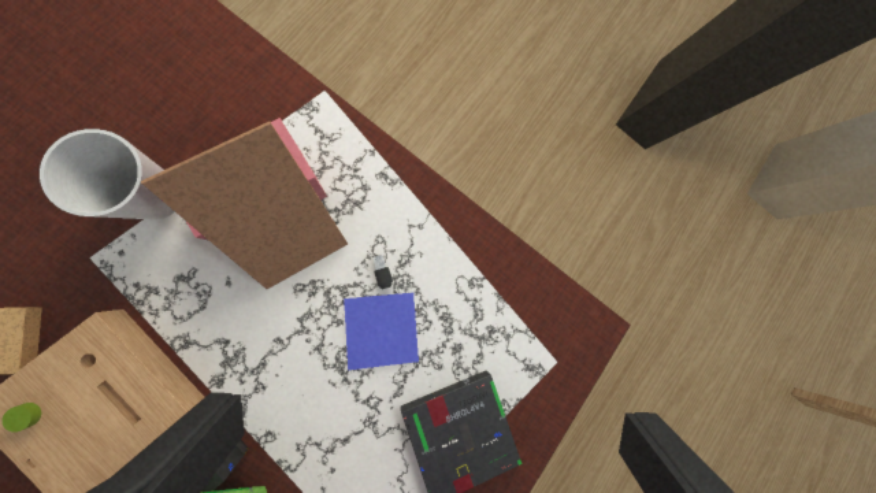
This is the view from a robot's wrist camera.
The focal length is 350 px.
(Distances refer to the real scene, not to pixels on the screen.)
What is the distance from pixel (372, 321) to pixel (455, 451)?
16.8cm
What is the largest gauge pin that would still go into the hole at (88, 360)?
1.3cm
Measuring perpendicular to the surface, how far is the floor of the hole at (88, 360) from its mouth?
1.1cm
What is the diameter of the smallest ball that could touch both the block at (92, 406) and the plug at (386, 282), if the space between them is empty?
21.3cm
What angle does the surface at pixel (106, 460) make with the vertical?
90 deg
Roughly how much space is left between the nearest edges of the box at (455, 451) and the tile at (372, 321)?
3.9cm
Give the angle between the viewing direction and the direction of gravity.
10 deg
